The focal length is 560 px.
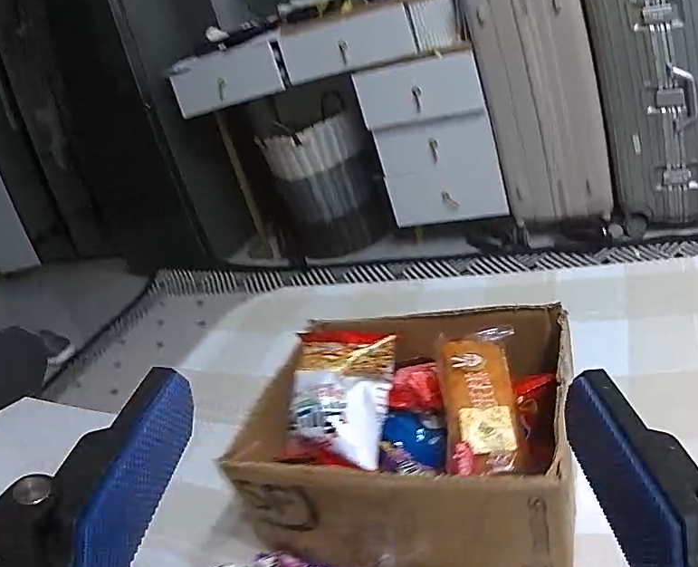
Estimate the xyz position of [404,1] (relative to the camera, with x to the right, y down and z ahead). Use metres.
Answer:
(0.156, -0.826, 1.480)

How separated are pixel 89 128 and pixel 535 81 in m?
1.798

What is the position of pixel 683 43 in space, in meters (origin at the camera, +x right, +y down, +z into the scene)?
(0.912, -0.639, 1.212)

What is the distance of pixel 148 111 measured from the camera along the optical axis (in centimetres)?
195.0

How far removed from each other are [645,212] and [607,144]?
0.795 feet

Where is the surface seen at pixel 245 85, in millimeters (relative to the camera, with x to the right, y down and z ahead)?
(-362, -673, 1806)

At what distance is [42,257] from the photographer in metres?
2.999

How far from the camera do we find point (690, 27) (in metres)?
1.179

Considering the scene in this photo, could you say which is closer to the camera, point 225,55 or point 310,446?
point 310,446

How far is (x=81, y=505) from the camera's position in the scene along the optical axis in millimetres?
80

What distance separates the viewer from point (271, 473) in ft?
1.028

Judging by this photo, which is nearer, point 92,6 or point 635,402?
point 635,402

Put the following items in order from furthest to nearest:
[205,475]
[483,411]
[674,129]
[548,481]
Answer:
[674,129]
[205,475]
[483,411]
[548,481]

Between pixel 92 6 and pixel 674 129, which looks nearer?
pixel 674 129

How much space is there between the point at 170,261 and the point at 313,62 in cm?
113.9

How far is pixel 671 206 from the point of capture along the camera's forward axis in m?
1.480

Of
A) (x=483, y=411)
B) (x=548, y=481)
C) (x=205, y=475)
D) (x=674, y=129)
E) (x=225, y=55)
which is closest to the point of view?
(x=548, y=481)

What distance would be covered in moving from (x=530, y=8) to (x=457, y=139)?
0.475 meters

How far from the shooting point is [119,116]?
2.026 m

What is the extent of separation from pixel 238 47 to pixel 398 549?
1.754 meters

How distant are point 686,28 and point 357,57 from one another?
3.265 ft

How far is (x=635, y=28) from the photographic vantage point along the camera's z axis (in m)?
1.254

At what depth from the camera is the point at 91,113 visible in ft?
6.852
